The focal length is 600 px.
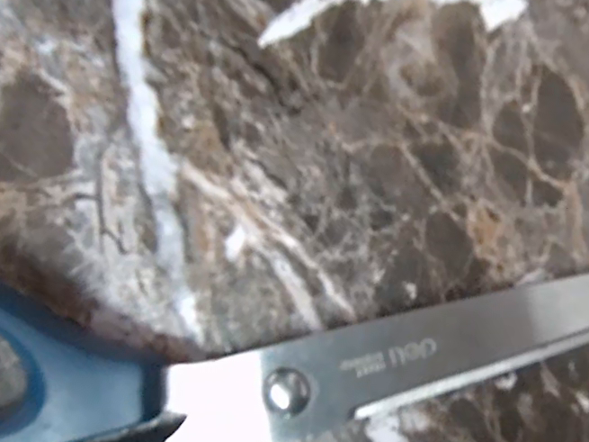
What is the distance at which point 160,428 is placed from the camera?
0.348 feet

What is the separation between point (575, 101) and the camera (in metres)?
0.090

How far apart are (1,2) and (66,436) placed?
0.067 meters

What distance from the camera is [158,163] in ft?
0.361

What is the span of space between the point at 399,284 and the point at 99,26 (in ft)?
0.208

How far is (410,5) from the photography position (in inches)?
3.87

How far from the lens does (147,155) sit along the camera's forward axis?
111 mm

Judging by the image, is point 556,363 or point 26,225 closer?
point 556,363

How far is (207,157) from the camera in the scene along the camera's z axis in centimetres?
10.8

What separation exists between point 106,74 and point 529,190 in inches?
2.83

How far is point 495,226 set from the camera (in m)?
0.093

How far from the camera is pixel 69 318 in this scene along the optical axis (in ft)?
0.375

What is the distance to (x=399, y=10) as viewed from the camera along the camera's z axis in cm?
9.9

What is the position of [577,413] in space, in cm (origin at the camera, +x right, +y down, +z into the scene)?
(4.6, 2.9, 8.8)

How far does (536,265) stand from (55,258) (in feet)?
0.266

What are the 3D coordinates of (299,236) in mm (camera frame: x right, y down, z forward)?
(2, 3, 103)

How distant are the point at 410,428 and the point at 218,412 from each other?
31 mm

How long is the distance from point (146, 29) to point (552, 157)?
6.9 centimetres

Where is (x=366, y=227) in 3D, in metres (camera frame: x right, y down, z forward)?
(0.012, 0.001, 0.099)
